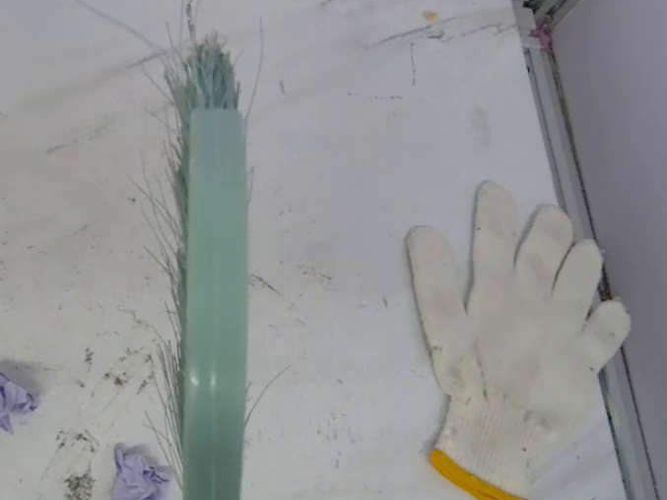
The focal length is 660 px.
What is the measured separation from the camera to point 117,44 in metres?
0.438

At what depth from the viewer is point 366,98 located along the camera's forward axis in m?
0.505

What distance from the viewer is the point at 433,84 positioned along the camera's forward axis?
0.537 metres

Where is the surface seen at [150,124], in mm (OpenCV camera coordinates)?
(-122, -76, 424)

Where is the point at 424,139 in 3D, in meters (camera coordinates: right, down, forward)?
(0.059, -0.074, 0.512)

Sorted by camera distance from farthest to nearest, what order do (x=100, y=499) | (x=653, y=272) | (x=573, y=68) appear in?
1. (x=573, y=68)
2. (x=653, y=272)
3. (x=100, y=499)

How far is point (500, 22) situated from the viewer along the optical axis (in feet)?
1.942

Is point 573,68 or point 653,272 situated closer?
point 653,272

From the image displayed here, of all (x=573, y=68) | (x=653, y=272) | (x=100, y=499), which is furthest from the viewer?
(x=573, y=68)

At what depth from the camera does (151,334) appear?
1.222 feet

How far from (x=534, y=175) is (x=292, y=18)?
21.2cm

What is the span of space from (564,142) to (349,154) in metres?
0.234

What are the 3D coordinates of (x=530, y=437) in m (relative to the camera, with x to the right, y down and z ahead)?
(0.117, 0.110, 0.438)

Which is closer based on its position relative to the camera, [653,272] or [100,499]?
[100,499]

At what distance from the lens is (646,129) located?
574 millimetres

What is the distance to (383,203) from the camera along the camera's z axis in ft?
1.559

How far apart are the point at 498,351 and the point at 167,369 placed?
0.217m

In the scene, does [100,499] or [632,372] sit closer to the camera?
[100,499]

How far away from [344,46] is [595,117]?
0.236 m

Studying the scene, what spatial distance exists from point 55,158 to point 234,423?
0.343m

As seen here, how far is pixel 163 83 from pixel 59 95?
69 mm

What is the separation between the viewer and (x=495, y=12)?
23.36 inches

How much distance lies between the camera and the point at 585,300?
0.507 m
